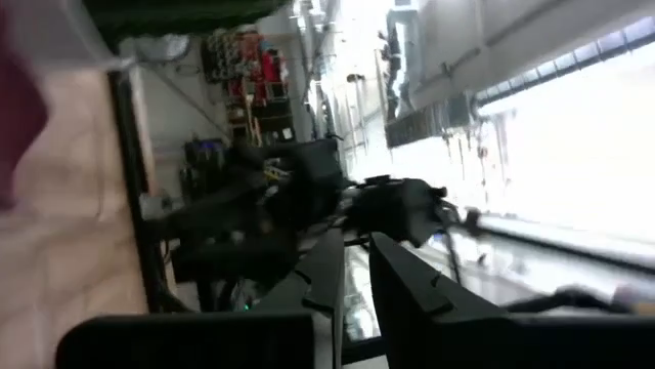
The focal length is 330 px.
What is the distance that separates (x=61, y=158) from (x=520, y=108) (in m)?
3.03

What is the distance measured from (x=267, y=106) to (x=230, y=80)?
63.7 cm

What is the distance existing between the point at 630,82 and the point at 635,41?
34.8 cm

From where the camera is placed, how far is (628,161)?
1959 mm

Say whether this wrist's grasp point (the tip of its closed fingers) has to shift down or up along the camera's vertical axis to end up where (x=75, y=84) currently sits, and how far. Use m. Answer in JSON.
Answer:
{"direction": "up", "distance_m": 0.177}

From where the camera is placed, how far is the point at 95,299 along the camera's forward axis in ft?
1.53

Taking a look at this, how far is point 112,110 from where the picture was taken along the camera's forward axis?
630 millimetres

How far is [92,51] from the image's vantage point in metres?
0.38

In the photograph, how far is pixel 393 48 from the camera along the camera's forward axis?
4048 millimetres

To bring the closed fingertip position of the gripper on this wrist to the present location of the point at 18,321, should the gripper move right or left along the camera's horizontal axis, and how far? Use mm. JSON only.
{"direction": "left", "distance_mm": 324}

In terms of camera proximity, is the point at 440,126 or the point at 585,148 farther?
the point at 440,126

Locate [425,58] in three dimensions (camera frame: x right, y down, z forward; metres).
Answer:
(1.111, -1.510, 3.879)

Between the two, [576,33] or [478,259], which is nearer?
[576,33]

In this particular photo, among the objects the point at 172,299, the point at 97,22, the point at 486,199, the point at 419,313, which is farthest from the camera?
the point at 486,199

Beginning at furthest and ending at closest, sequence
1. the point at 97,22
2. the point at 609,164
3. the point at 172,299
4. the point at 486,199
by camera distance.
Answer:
the point at 486,199 > the point at 609,164 > the point at 172,299 > the point at 97,22

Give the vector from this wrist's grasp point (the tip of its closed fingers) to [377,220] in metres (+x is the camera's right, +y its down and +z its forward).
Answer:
(0.035, 0.013, 0.210)

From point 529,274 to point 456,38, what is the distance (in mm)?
2319

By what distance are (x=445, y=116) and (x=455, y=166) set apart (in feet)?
1.83

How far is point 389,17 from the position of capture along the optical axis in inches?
153.38

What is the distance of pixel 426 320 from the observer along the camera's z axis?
60 mm

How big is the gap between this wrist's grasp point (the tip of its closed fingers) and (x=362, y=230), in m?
0.21

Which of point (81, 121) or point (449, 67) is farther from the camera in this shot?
point (449, 67)

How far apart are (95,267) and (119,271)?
78mm

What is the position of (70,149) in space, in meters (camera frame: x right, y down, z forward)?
(-0.371, -0.055, 0.467)

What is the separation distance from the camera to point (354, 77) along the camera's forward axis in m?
5.09

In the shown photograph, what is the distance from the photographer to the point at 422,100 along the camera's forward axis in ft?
13.26

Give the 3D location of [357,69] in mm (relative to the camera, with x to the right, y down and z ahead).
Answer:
(416, -1818, 5085)
